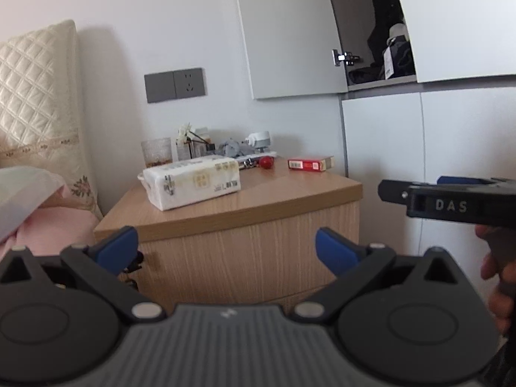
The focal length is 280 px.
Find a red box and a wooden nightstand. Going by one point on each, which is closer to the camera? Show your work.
Red box: pixel (317, 164), depth: about 51.2 cm
Wooden nightstand: pixel (244, 247), depth: about 38.6 cm
Compare the depths: 38.6 < 51.2
Closer to the camera: wooden nightstand
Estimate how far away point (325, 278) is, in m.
0.42
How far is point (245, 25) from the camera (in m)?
0.79
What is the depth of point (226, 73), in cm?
81.2
